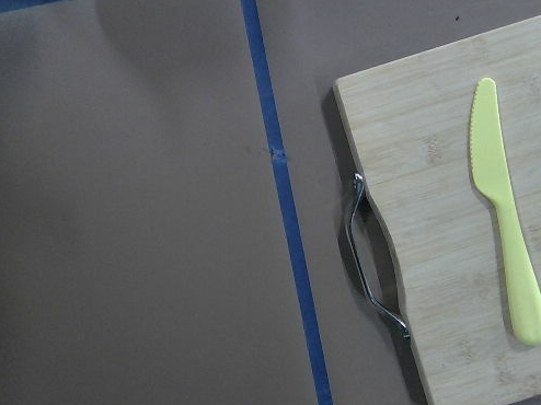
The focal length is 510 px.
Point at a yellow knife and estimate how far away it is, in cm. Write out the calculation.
Pixel: (487, 155)
Edges: (475, 91), (531, 345)
Size in pixels = √((531 - 475)² + (345 - 91)²) = 260 px
True size ≈ 16.9 cm
Distance from the camera = focal length × true size / size in pixels = 510 × 16.9 / 260 = 33.1 cm
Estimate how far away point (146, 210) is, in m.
0.346
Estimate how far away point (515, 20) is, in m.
0.346
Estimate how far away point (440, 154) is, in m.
0.334
